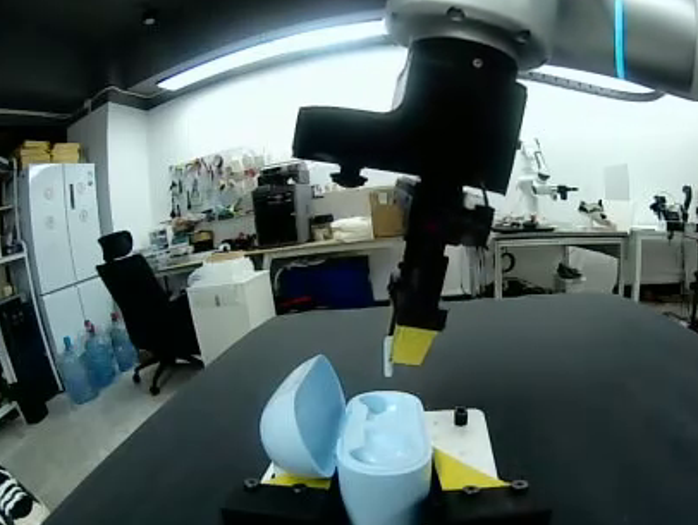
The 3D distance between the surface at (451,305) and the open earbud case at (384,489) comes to 0.55 m.
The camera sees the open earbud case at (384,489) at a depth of 0.08 m.
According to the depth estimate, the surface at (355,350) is 0.46 m from the camera.
